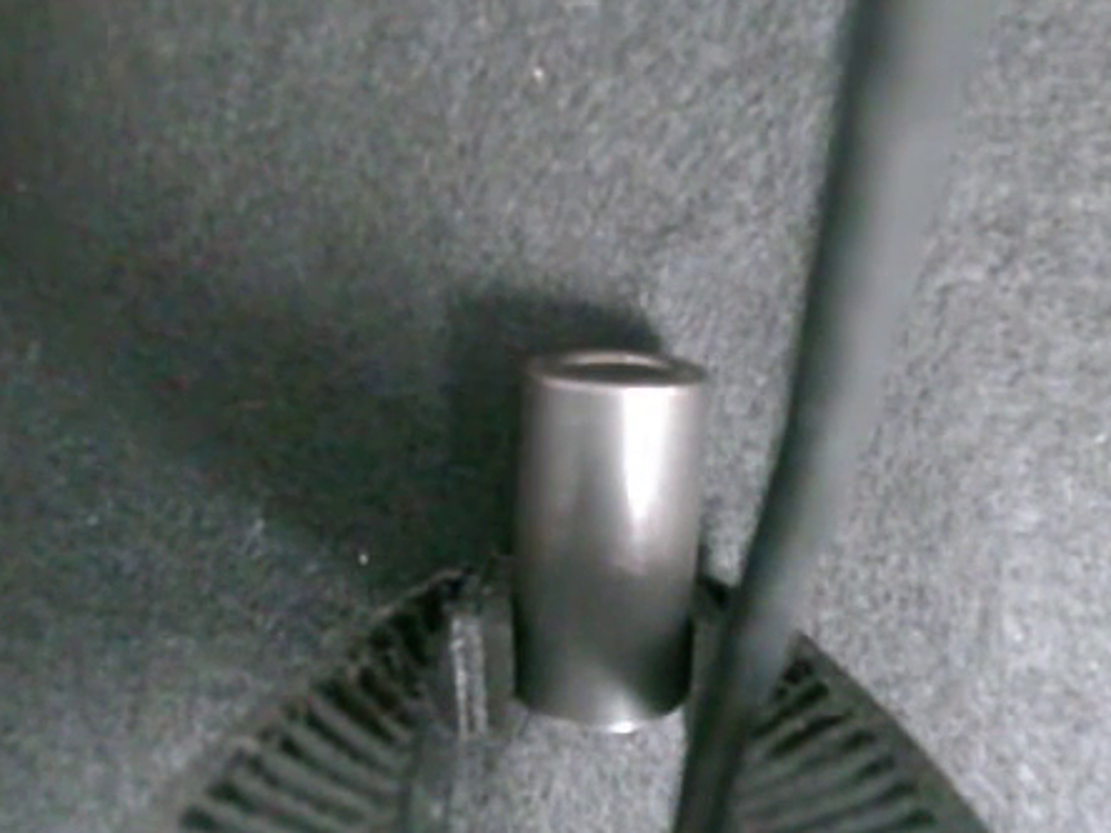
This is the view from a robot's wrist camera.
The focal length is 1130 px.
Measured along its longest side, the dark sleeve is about 4 centimetres.
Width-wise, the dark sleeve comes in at 2 centimetres.
